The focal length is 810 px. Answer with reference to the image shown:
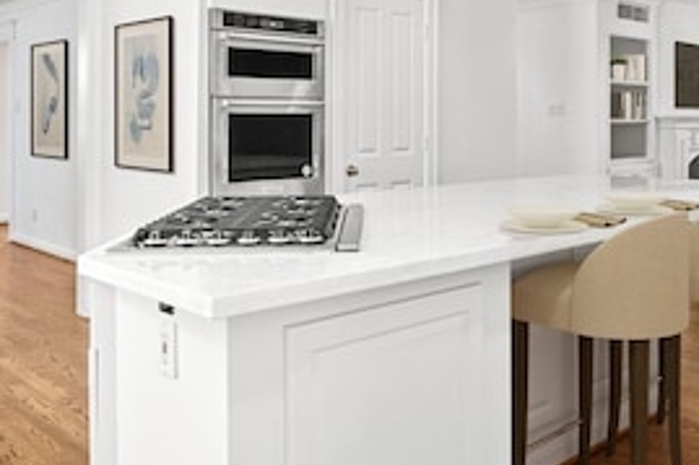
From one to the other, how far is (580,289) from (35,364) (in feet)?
9.77

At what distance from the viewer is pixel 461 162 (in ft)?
18.5

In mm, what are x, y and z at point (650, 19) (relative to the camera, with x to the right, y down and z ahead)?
(2977, -2097, 7582)

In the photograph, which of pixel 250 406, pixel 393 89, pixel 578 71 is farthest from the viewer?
pixel 578 71

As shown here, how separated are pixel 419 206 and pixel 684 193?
1191 mm

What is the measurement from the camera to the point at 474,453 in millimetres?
2079

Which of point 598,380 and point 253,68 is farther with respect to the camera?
point 253,68

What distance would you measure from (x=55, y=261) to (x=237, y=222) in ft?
17.5

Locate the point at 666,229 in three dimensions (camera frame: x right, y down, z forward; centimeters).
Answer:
(86, -1, 215)

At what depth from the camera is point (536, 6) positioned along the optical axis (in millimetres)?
7271

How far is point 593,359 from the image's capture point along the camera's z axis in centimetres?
297

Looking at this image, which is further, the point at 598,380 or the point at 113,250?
the point at 598,380

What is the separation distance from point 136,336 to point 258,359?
0.35 m

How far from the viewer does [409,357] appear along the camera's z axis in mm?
1900

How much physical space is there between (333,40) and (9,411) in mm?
2545

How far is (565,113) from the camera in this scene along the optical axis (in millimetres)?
7156

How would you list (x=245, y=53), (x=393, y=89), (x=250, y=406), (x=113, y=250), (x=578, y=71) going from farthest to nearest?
(x=578, y=71), (x=393, y=89), (x=245, y=53), (x=113, y=250), (x=250, y=406)

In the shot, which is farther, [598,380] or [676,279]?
[598,380]

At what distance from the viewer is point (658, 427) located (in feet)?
10.4

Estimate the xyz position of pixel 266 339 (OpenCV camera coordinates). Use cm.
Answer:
(-16, 20, 164)

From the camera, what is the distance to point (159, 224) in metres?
2.11

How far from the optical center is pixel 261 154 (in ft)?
14.7

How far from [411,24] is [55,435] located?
3.21 metres
